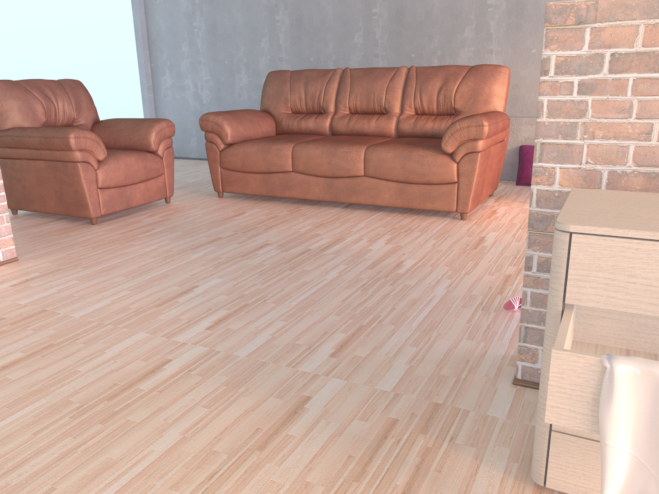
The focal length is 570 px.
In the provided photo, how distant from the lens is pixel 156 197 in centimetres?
416

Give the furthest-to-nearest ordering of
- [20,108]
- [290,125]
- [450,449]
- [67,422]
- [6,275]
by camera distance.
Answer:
[290,125], [20,108], [6,275], [67,422], [450,449]

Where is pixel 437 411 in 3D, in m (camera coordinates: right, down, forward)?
(0.30, 0.45, 1.57)

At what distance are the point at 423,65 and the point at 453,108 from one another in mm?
1232

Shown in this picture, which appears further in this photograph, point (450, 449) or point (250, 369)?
point (250, 369)

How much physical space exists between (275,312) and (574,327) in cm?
125

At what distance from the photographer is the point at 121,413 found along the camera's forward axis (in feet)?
5.23

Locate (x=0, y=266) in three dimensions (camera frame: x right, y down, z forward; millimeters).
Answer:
(-1672, 100, 2904)

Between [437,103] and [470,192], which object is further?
[437,103]

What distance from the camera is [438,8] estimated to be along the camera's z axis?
5.01 metres

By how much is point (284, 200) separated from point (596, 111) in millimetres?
3096

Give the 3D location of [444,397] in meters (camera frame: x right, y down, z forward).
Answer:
(0.33, 0.43, 1.64)

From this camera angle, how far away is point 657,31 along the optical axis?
1.32 m

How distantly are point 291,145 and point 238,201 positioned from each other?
63cm

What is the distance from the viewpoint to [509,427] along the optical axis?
1.50 meters

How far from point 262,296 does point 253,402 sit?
0.83 m

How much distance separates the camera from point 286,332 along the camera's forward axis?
2.09 metres

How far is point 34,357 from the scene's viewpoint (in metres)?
1.93

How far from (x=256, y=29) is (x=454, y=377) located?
16.5 feet

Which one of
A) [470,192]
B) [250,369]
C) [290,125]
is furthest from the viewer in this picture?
[290,125]

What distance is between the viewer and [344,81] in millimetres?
4538

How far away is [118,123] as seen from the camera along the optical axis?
426 centimetres

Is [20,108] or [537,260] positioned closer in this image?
[537,260]
